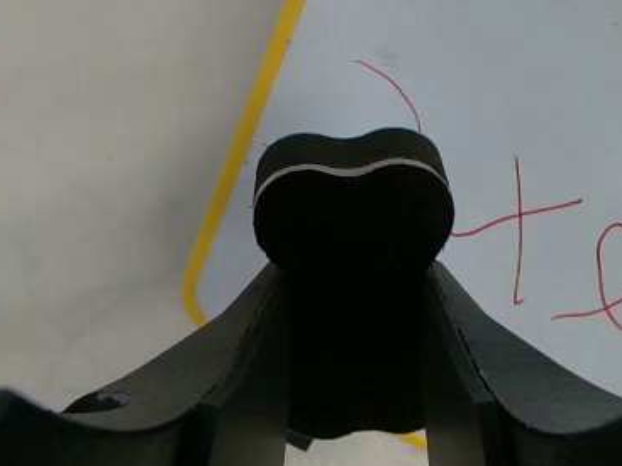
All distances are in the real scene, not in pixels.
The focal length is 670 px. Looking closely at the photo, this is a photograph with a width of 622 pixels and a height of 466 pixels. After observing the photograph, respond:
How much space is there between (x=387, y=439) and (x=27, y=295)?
158 millimetres

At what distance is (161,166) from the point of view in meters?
0.285

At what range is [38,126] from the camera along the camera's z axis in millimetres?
286

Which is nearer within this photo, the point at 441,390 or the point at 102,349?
the point at 441,390

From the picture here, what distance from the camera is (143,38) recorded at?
28.9 centimetres

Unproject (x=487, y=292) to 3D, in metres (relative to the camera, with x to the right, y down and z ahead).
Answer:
(0.058, 0.019, 0.215)

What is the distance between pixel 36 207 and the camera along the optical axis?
0.283 m

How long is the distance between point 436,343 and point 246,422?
40 mm

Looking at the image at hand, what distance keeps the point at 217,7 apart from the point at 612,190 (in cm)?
18.6

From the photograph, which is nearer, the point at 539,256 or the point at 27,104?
the point at 539,256

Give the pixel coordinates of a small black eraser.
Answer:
[353,205]

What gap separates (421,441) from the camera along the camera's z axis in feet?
0.900

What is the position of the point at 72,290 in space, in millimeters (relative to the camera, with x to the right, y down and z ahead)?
(-97, 23, 280)

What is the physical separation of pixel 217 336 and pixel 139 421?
37 millimetres

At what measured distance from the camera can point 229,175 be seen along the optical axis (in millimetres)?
234

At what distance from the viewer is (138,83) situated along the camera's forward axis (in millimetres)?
288

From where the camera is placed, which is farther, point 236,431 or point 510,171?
point 510,171

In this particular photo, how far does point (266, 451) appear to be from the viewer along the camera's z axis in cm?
11.5
